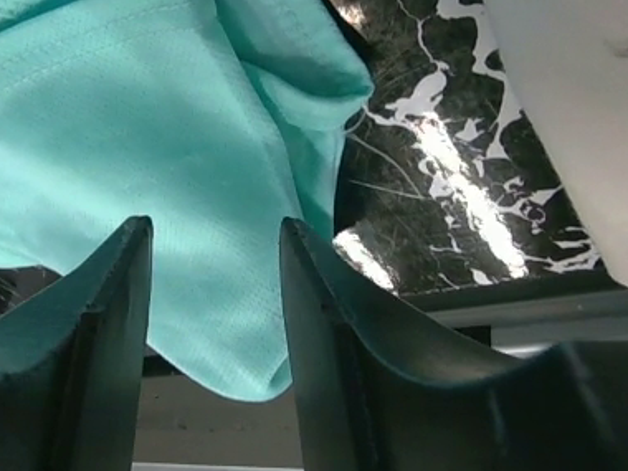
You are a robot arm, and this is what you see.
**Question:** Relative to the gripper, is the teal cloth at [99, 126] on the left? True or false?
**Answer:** true

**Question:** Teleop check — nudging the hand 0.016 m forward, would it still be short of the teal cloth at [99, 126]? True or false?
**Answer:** true

